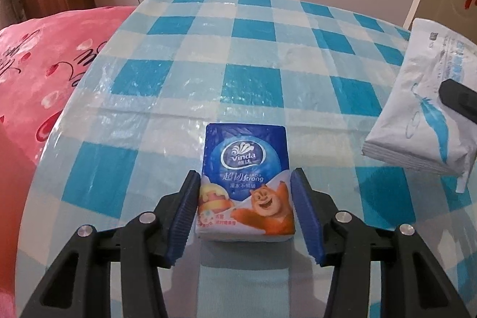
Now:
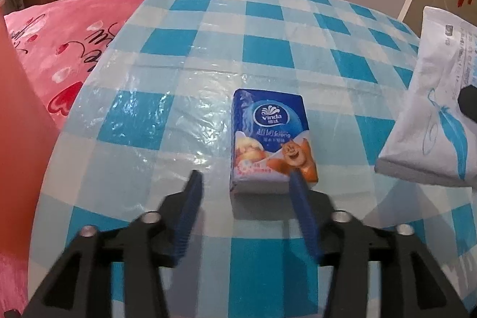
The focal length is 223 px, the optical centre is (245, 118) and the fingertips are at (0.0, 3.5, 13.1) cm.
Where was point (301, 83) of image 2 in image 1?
[290, 129]
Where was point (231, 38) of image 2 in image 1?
[211, 68]
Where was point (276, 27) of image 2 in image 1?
[266, 50]
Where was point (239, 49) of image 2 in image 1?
[219, 82]
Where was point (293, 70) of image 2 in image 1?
[281, 111]
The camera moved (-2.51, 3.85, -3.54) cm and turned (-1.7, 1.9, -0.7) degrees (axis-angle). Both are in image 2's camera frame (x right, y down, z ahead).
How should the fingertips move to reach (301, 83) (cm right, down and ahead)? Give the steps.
Same point in image 1: (290, 129)
Lens distortion: small
With the camera's turn undone = (290, 129) rotated by (1.7, -1.9, 0.7) degrees = (282, 123)
Shift in y = 123 - 83 = 40 px
Pixels from centre = 123 - 118 = 5 px
Depth = (focal length * move down - pixels from centre * move ahead) / shift = (223 * 3.85 - 5 * (-3.54)) / 40 = (858.55 - (-17.7)) / 40 = 876.25 / 40 = 21.9 cm
Right of the camera = (x - centre x) * depth / focal length = (301 - 245) * 21.9 / 223 = 5.5 cm
Down from the camera = (y - centre y) * depth / focal length = (83 - 118) * 21.9 / 223 = -3.4 cm
Offset = (right, down, depth) - fingertips = (5.5, -3.4, 21.9) - (0.0, 3.5, 13.1) = (5.5, -6.9, 8.8) cm
If I closed now, would that point be between the fingertips? no
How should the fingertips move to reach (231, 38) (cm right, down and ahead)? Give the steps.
Same point in image 1: (211, 68)
Lens distortion: small
With the camera's turn undone = (211, 68) rotated by (1.7, -1.9, 0.7) degrees = (204, 60)
Shift in x = 204 - 231 = -27 px
Pixels from centre = 204 - 245 = -41 px
Depth = (focal length * move right - pixels from centre * move ahead) / shift = (223 * (-2.51) - (-41) * (-3.54)) / (-27) = (-559.73 - 145.14) / (-27) = -704.87 / (-27) = 26.1 cm
Right of the camera ≈ -1.7 cm
Down from the camera ≈ -9.8 cm
Offset = (right, down, depth) - fingertips = (-1.7, -9.8, 26.1) - (0.0, 3.5, 13.1) = (-1.7, -13.3, 13.0) cm
If I closed now, would that point be between the fingertips? no
